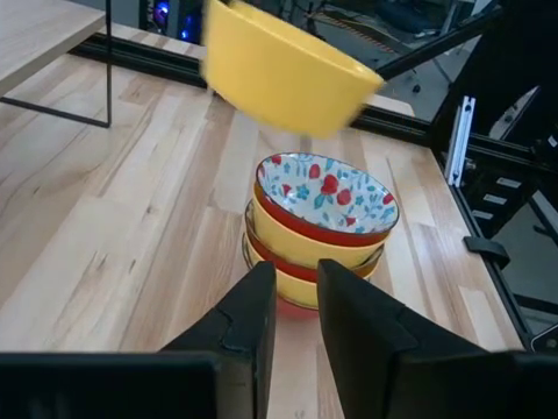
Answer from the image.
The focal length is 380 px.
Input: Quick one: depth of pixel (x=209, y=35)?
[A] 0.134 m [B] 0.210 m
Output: B
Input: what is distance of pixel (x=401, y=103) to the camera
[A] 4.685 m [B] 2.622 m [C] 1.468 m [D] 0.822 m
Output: D
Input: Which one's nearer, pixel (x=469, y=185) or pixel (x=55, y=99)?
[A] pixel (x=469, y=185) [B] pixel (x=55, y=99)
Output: B
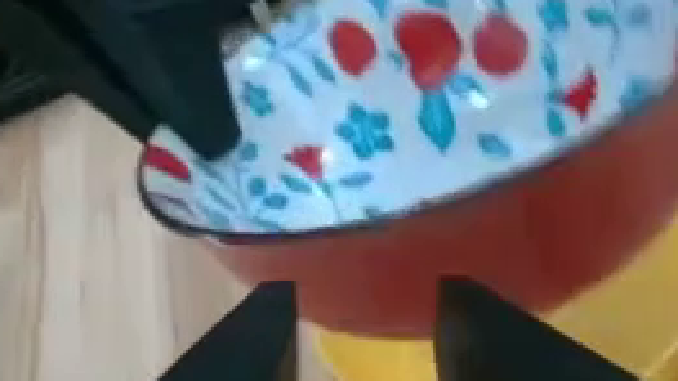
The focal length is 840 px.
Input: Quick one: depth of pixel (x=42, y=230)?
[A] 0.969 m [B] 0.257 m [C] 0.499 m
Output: C
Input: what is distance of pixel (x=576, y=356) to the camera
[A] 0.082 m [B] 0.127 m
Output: A
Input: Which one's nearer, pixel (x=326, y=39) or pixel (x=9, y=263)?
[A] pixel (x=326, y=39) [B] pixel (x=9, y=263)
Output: A
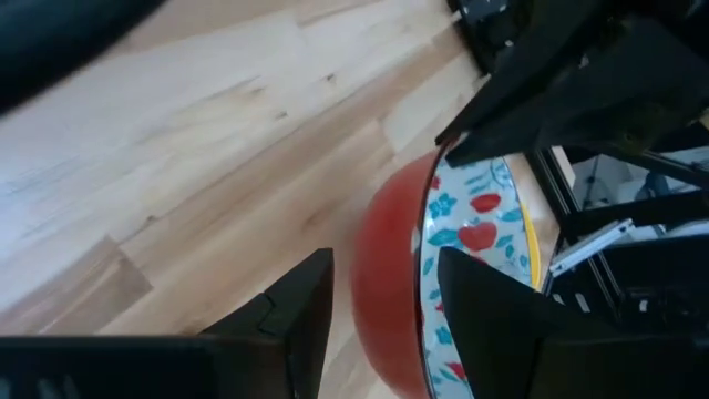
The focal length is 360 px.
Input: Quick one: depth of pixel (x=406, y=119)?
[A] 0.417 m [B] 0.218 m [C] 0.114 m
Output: A
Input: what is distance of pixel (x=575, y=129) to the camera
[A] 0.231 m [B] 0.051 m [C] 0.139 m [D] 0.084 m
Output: C
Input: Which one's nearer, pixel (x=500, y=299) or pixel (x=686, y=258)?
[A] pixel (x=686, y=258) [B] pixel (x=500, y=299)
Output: B
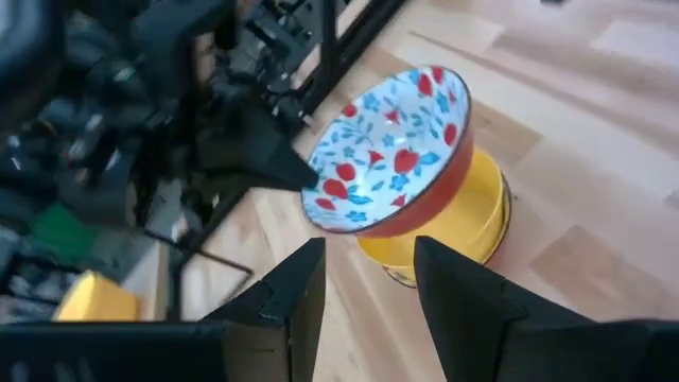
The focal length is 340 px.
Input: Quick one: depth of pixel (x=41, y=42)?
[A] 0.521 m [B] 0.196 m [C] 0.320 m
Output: B
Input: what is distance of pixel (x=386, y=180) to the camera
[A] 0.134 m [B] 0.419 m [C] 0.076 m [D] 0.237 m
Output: D
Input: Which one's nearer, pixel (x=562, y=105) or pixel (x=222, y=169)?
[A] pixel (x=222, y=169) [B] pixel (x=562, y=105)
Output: A
